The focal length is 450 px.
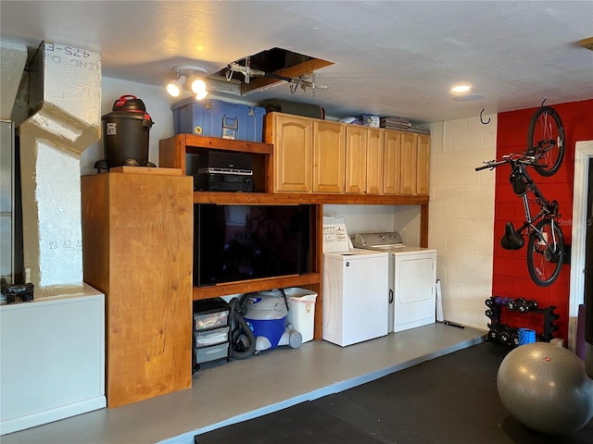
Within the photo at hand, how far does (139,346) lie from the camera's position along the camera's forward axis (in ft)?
10.4

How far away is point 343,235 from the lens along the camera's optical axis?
4957mm

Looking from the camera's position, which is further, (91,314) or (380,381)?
(380,381)

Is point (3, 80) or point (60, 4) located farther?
point (3, 80)

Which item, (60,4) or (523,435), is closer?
(60,4)

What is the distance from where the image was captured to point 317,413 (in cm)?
319

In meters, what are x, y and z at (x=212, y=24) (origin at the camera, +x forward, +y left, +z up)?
(2.52, 0.47, 1.12)

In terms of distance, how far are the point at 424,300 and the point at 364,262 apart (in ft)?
3.73

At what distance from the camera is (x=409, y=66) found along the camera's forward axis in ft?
10.8

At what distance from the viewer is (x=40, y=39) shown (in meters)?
2.80

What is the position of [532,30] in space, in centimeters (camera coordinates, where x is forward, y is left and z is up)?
(258, -137, 111)

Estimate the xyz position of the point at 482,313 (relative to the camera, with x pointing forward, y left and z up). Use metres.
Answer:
(5.09, -2.12, -1.04)

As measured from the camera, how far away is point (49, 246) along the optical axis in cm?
293

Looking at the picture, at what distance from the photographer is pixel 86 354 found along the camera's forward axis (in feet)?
9.78

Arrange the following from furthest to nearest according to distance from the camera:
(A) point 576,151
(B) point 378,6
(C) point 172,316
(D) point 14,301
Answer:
(A) point 576,151
(C) point 172,316
(D) point 14,301
(B) point 378,6

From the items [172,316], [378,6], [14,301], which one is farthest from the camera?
[172,316]

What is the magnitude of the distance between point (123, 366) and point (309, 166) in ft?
7.94

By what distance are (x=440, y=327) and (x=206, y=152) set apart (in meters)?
3.30

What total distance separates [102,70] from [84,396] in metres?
2.43

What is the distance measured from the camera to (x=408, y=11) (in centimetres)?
233

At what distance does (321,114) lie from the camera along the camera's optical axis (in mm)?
4562

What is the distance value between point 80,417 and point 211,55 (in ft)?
8.45

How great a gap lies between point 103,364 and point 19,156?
149cm
